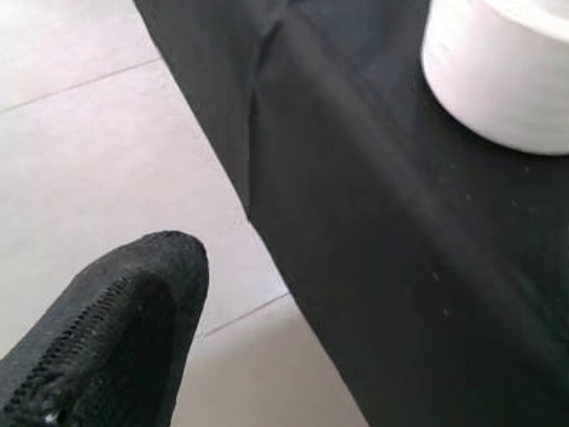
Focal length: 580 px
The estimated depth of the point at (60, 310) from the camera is 7.5 cm.
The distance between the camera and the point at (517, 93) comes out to 12.6 cm.
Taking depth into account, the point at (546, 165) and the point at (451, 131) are 2.6 cm apart.
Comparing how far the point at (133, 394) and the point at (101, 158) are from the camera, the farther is the point at (101, 158).
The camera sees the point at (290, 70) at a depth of 16.9 cm.
